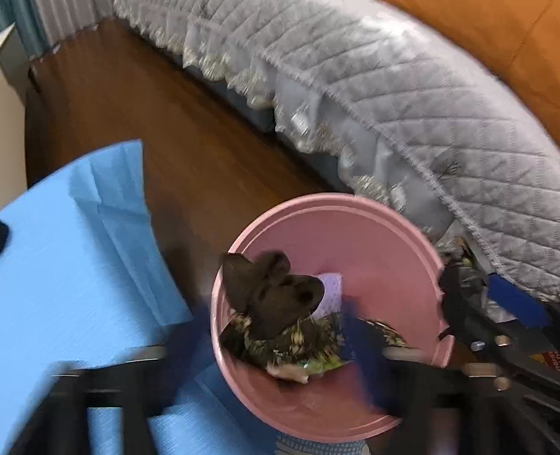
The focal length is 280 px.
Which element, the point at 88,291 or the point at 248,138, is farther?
the point at 248,138

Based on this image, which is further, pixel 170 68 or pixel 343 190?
pixel 170 68

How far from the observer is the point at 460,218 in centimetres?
31.6

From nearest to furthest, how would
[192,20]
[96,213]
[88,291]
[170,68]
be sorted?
[88,291] → [96,213] → [192,20] → [170,68]

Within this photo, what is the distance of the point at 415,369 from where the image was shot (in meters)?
0.068

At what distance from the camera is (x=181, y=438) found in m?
0.148

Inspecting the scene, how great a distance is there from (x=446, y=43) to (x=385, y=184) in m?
0.237

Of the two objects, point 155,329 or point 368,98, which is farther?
point 368,98

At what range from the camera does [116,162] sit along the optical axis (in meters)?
0.319

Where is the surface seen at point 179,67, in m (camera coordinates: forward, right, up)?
(0.847, -0.371, 0.596)

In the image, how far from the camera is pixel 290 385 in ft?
1.106

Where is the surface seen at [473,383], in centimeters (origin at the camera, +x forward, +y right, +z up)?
(5.6, 5.7, -4.5)

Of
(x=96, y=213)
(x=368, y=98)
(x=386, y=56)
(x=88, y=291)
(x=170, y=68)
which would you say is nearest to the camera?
(x=88, y=291)

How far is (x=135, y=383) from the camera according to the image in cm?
6.0

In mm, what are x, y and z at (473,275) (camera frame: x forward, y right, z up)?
(124, 108, -26)

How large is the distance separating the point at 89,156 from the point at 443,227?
1.634 ft

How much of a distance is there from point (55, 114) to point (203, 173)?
751 mm

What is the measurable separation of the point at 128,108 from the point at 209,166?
0.407 meters

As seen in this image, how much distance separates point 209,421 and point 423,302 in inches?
10.13

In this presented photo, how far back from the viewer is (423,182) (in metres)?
0.339

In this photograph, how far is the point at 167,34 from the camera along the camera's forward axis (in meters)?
0.640

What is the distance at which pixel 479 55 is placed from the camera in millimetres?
226

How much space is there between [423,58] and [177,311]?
40.1 centimetres
